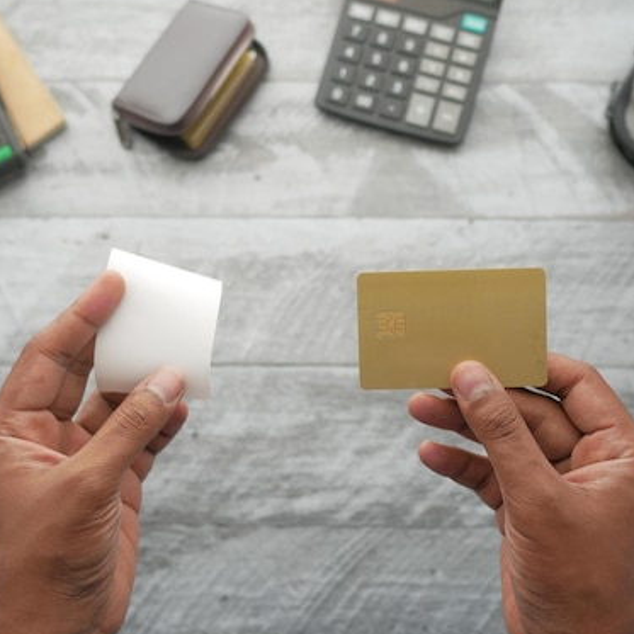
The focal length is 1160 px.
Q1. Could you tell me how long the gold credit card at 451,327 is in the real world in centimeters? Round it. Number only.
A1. 9

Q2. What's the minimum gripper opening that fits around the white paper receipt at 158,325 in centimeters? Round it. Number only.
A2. 6

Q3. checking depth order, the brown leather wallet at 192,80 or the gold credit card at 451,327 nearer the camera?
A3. gold credit card

